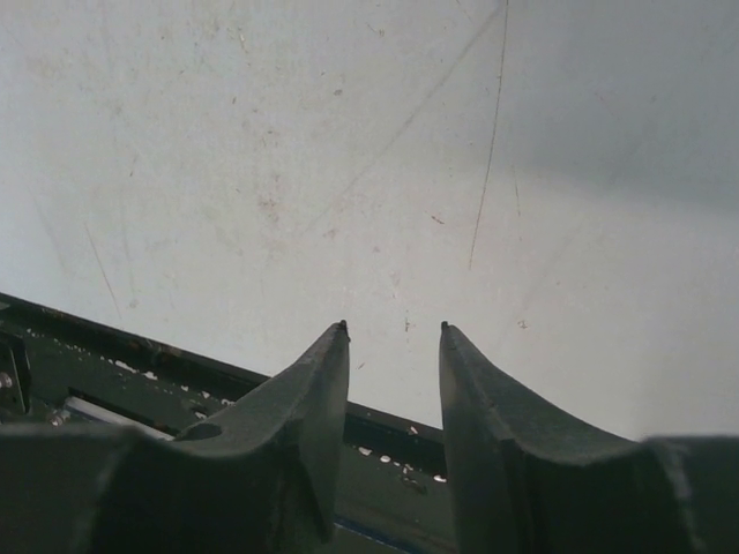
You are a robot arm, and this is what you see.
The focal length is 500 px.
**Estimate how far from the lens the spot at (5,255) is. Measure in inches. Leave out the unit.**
15.2

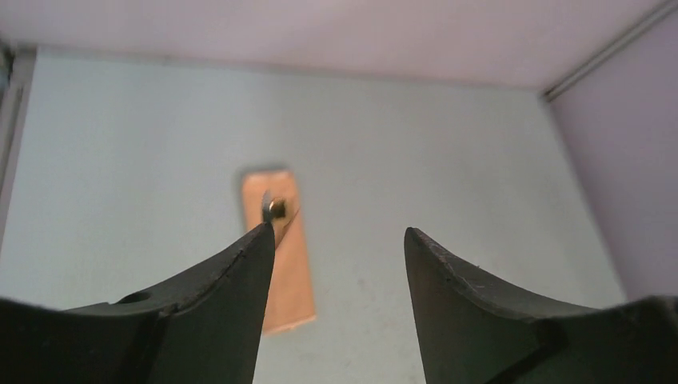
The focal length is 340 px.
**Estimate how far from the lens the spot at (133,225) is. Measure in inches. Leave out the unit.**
20.3

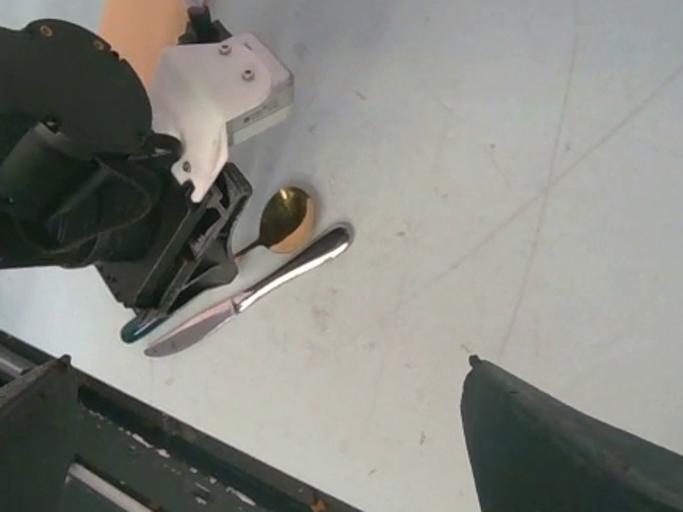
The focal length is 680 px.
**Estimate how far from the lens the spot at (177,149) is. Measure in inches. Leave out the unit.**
12.1

